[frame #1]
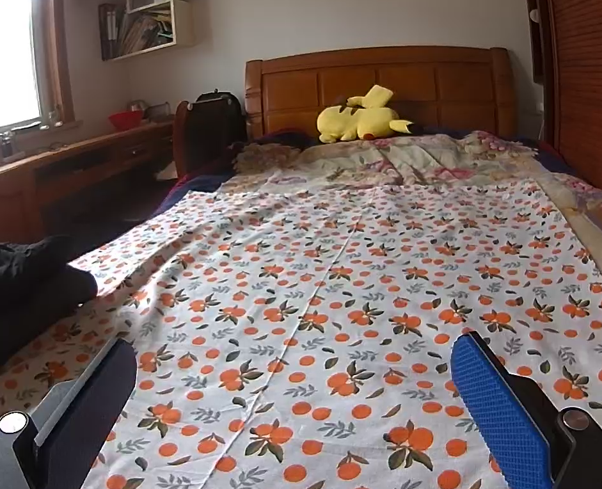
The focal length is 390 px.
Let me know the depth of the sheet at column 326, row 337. around 0.54 m
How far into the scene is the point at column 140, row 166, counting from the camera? around 1.91 m
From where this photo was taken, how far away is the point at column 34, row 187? around 1.24 m
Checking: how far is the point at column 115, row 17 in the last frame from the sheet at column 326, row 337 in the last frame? around 2.40 m
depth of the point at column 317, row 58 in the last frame around 2.00 m
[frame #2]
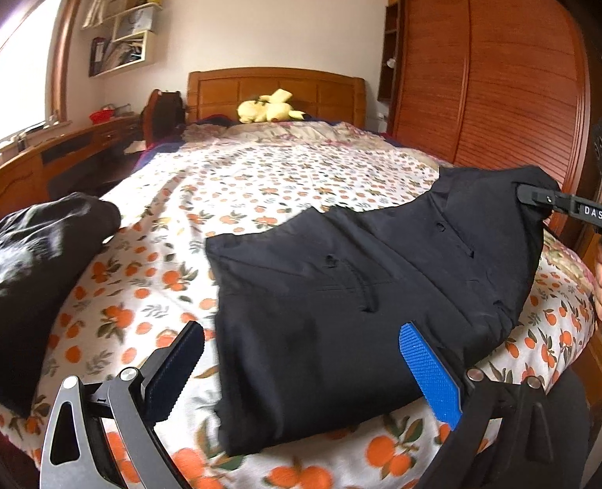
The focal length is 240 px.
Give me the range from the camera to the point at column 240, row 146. around 1.10 m
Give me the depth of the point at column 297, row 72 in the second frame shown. around 1.61 m
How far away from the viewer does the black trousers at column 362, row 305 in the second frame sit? around 0.20 m
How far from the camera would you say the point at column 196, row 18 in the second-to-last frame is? around 2.09 m
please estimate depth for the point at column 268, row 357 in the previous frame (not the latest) around 0.51 m
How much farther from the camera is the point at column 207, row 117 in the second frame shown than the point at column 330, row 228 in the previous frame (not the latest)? 0.63 m
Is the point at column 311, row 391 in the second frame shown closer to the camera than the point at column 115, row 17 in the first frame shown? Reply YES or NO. YES
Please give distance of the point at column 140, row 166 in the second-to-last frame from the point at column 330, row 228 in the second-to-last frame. around 1.36 m
